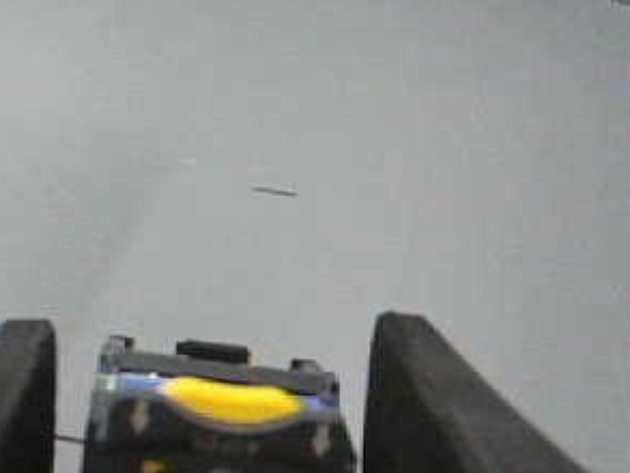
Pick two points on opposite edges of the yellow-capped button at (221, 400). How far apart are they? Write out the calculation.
Real size ≈ 1.4 cm
Endpoints: (161, 394), (298, 409)
Size in the image = √((298 − 161)² + (409 − 394)²) = 138 px
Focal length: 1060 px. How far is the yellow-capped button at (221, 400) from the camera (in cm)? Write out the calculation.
Distance from the camera = focal length × real size ÷ size in the image = 1060 × 1.4 ÷ 138 = 10.8 cm
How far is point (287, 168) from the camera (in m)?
2.187
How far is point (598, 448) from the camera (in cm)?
151.5
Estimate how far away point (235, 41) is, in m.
2.772
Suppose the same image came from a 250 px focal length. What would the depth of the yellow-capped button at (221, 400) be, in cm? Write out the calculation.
Distance from the camera = focal length × real size ÷ size in the image = 250 × 1.4 ÷ 138 = 2.5 cm
